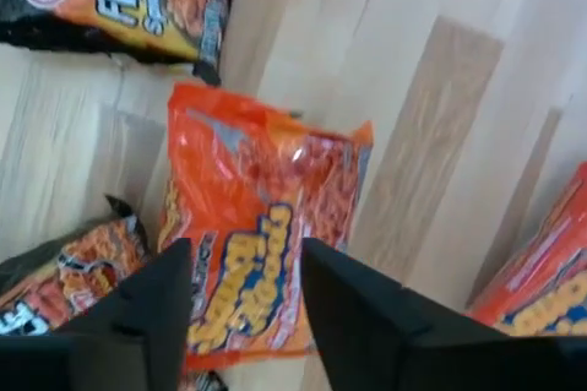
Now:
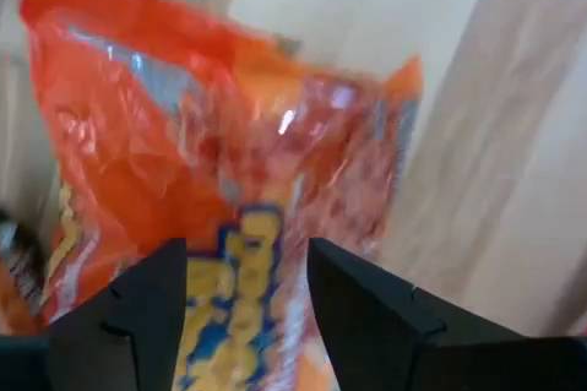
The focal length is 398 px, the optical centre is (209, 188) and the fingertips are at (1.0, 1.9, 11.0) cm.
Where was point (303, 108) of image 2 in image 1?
[304, 151]
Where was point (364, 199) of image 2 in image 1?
[338, 206]
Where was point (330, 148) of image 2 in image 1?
[319, 173]
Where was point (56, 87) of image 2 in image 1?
[179, 140]
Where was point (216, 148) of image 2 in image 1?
[257, 172]
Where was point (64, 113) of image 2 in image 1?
[182, 154]
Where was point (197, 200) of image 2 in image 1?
[247, 200]
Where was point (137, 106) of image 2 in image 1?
[217, 149]
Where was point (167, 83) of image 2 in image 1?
[232, 138]
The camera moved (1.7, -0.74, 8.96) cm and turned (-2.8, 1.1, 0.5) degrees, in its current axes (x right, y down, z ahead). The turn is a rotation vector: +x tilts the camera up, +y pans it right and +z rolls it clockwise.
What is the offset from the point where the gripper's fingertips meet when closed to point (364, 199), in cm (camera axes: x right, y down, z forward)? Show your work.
Match in image 1: (338, 206)
Lens distortion: small
Corrected for the turn = (338, 206) rotated by (2.8, -1.1, -0.5) degrees = (330, 185)
Shift in x = 330 - 364 = -34 px
Pixels from centre = 330 - 209 = 121 px
Depth = (focal length * move right - pixels from centre * move ahead) / shift = (398 * 1.7 - 121 * 8.96) / (-34) = (676.6 - 1084.16) / (-34) = -407.56 / (-34) = 12.0 cm
Right of the camera = (x - centre x) * depth / focal length = (364 - 209) * 12.0 / 398 = 4.7 cm
Down from the camera = (y - centre y) * depth / focal length = (199 - 188) * 12.0 / 398 = 0.3 cm
Offset = (right, down, depth) - fingertips = (4.7, 0.3, 12.0) - (1.0, 1.9, 11.0) = (3.7, -1.6, 1.0) cm
Would closing now pinch that exact spot? maybe
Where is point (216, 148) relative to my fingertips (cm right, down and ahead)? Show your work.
Match in image 1: (257, 172)
Lens distortion: small
Corrected for the turn = (257, 172) rotated by (2.8, -1.1, -0.5) degrees = (249, 152)
Shift in x = 249 - 216 = 33 px
Pixels from centre = 249 - 209 = 40 px
Depth = (focal length * move right - pixels from centre * move ahead) / shift = (398 * 1.7 - 40 * 8.96) / 33 = (676.6 - 358.4) / 33 = 318.2 / 33 = 9.6 cm
Right of the camera = (x - centre x) * depth / focal length = (216 - 209) * 9.6 / 398 = 0.2 cm
Down from the camera = (y - centre y) * depth / focal length = (148 - 188) * 9.6 / 398 = -1.0 cm
Offset = (right, down, depth) - fingertips = (0.2, -1.0, 9.6) - (1.0, 1.9, 11.0) = (-0.8, -2.9, -1.4) cm
Would closing now pinch that exact spot? no
